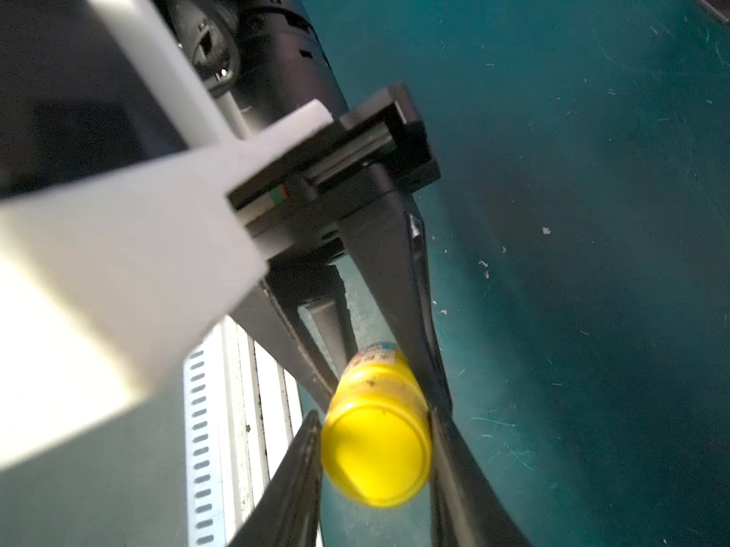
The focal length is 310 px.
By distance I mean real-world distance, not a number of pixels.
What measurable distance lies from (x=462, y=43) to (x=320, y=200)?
0.36m

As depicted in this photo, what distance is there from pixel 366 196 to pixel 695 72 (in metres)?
0.37

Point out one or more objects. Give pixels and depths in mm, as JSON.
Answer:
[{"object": "yellow lid", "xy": [377, 456], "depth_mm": 86}]

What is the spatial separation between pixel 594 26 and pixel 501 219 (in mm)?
223

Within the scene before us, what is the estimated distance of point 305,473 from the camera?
0.07 meters

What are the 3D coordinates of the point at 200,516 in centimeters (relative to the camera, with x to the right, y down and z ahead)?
(-15.3, 21.0, 30.0)

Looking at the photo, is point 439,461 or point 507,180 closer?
point 439,461

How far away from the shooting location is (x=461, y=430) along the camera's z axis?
0.824 ft

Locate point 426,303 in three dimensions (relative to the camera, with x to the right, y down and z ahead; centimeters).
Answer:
(2.1, 0.9, 10.2)

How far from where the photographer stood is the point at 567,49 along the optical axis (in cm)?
30.5

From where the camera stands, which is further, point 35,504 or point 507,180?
point 35,504

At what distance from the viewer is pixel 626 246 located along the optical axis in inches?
9.69

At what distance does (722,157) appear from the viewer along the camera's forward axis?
0.24 metres

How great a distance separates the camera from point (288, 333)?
0.12m

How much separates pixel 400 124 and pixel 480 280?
20.9cm

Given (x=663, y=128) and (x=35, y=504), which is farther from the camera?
(x=35, y=504)

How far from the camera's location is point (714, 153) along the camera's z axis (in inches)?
9.52

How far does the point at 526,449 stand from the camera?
23.5cm
